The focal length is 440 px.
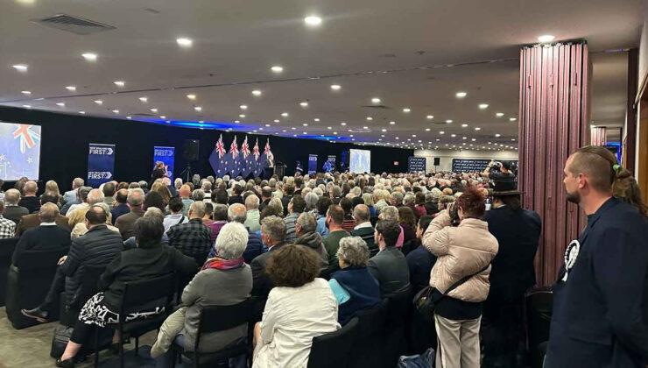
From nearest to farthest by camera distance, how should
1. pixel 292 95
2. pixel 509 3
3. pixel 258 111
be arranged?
pixel 509 3 → pixel 292 95 → pixel 258 111

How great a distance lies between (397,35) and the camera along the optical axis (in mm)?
5254

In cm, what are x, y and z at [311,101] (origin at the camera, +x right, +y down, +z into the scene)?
(-32, -210, 1116)

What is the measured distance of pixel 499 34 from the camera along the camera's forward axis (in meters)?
5.03

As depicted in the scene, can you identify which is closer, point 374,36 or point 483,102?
point 374,36

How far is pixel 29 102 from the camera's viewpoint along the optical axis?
13.3 metres

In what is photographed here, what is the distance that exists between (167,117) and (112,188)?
34.5 feet

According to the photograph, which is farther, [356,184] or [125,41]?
[356,184]

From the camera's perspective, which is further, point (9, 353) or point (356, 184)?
point (356, 184)

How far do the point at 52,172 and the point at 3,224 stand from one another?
12.5 metres

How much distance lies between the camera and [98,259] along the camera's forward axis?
12.6 feet

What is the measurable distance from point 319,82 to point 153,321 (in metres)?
6.01

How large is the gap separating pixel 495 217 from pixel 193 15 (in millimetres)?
3676

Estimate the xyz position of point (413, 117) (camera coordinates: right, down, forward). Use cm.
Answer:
(288, -212, 1409)

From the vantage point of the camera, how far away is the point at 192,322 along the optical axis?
9.89ft

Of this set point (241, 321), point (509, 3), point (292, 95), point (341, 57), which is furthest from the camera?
point (292, 95)

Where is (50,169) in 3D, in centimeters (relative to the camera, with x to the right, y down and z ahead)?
(-991, -52, 1590)

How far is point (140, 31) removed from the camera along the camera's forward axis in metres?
5.41

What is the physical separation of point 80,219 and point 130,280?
1974 mm

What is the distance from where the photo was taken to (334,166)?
101 feet

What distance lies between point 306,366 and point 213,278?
99 cm

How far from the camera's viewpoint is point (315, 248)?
3.75 metres

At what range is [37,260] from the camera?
4504 millimetres
